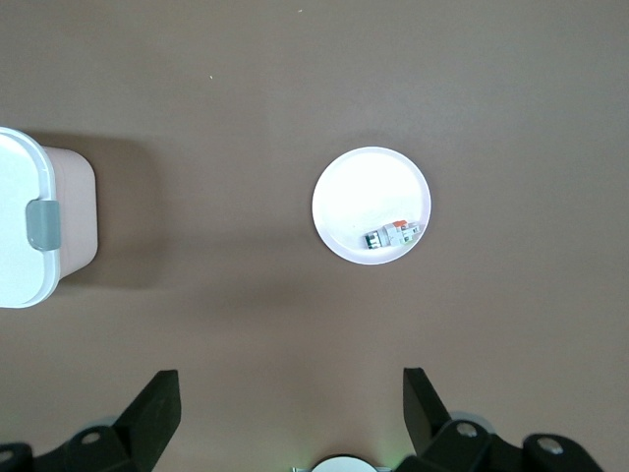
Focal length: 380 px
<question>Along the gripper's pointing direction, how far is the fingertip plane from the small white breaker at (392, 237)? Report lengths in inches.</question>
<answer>16.4 inches.</answer>
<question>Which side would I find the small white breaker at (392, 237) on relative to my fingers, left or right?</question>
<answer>Right.</answer>
